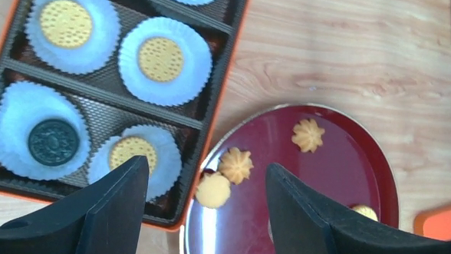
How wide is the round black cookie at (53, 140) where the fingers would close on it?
The round black cookie at (53, 140) is roughly 4.6 cm across.

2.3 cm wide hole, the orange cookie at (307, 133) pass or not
nope

